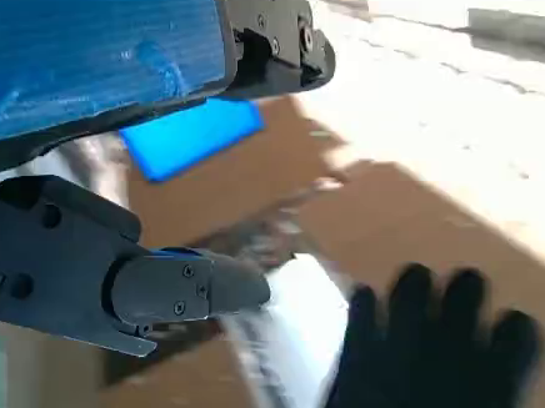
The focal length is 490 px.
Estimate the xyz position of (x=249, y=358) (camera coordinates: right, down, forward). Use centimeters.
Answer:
(-12.7, 84.3, 263.0)

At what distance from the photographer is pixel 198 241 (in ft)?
10.722

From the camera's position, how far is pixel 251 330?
9.099ft

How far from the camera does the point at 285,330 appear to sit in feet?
9.082

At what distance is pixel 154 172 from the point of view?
50.38 inches

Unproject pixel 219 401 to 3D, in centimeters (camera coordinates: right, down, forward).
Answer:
(-27.0, 100.4, 243.5)

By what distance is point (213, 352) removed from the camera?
2.699m

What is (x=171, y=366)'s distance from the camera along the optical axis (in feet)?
8.716

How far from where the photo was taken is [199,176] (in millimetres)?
3453

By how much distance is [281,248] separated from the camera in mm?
3163

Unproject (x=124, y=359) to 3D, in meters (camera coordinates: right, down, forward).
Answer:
(-0.856, 0.903, 2.741)

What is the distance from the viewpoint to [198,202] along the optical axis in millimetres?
3375
